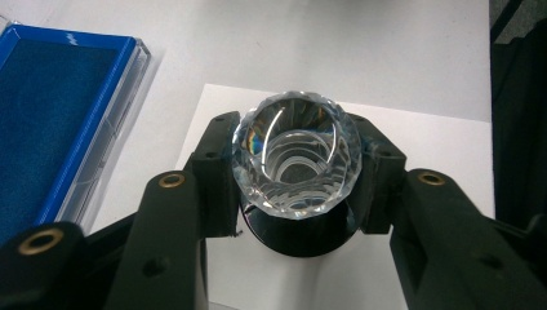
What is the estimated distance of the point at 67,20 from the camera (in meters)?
0.187

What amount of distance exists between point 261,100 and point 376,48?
0.070 metres

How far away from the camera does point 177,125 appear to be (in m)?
0.149

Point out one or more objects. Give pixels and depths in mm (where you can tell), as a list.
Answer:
- faceted clear crystal [296,158]
- white paper sheet [426,149]: 130 mm

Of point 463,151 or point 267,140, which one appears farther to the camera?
point 463,151

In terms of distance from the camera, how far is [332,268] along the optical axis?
0.384 ft

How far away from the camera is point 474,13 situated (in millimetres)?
154

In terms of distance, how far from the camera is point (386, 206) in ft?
0.294

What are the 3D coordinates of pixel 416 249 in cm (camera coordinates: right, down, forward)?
(3.8, 2.5, 7.4)

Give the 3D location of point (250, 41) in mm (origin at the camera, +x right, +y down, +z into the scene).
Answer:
(-13, -66, 164)

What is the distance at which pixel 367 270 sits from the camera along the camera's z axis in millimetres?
115

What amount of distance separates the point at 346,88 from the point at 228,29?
0.081m

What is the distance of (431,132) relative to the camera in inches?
5.21

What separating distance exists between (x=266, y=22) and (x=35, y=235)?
153 mm

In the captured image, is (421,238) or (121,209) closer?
(421,238)

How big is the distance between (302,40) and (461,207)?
124 mm

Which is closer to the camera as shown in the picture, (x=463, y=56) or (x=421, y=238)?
(x=421, y=238)

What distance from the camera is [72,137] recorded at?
13.7 centimetres
